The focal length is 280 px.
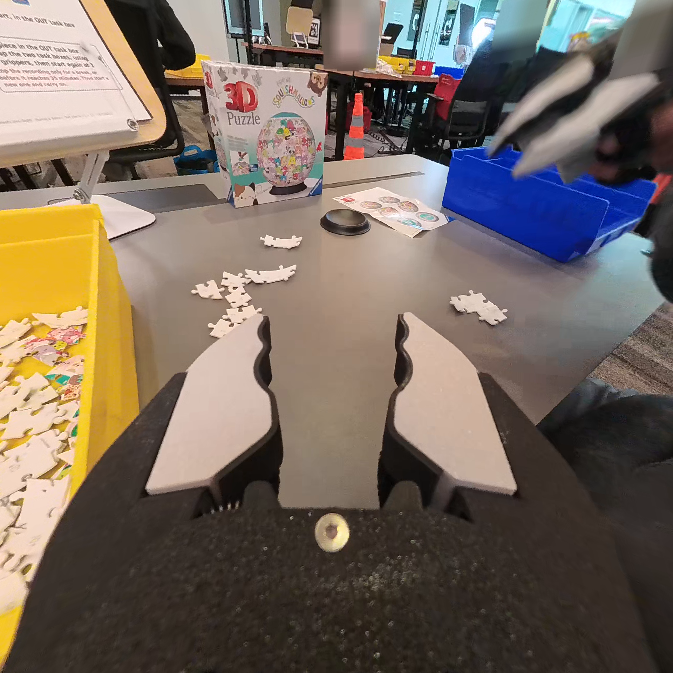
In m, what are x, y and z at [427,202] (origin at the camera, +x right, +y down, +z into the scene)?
(0.200, -0.295, 0.622)

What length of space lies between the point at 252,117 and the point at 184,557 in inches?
22.19

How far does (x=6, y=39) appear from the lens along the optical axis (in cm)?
28.5

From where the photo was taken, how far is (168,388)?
0.08m

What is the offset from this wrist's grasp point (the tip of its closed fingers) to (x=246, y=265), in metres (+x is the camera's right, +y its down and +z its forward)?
(-0.123, -0.088, 0.248)

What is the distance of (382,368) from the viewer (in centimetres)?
28.0

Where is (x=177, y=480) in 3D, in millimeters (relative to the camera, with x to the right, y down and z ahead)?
(-34, 31, 61)

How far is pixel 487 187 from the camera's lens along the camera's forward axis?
0.51 meters

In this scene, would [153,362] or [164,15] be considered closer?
[153,362]

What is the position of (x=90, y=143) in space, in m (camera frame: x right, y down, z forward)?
(-0.288, -0.226, 0.331)

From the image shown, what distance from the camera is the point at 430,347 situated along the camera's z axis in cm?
10.1

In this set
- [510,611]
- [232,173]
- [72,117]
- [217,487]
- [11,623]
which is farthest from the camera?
[232,173]

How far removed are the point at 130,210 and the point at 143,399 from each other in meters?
0.40

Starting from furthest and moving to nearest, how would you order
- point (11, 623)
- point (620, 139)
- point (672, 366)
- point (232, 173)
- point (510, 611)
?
point (672, 366), point (232, 173), point (620, 139), point (11, 623), point (510, 611)

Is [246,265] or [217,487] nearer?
[217,487]

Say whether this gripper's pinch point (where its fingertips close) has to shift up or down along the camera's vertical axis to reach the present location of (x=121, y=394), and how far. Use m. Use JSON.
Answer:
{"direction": "down", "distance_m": 0.047}

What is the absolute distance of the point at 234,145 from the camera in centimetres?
45.5

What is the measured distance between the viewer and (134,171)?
5.343 feet

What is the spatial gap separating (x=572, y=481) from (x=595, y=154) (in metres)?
0.30

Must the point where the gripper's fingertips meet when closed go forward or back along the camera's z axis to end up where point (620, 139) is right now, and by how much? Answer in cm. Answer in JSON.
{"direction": "forward", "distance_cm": 7.8}

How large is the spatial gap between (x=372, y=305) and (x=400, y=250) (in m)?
0.16

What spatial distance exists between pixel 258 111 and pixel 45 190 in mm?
414

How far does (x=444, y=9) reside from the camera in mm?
4257

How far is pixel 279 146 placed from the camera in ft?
1.62

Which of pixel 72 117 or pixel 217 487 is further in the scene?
pixel 72 117

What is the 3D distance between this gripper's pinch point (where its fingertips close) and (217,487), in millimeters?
96

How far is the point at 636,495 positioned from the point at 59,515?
0.40m
